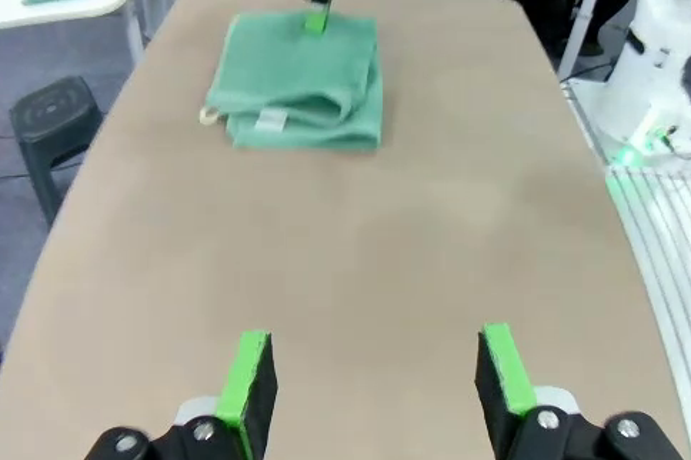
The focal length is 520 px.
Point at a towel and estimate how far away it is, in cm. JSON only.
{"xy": [293, 87], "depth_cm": 54.6}
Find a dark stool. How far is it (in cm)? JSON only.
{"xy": [57, 117], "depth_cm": 127.8}
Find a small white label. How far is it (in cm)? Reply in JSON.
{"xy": [273, 117], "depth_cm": 57.0}
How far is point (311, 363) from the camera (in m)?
0.40
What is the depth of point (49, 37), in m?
2.41
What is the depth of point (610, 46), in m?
2.55
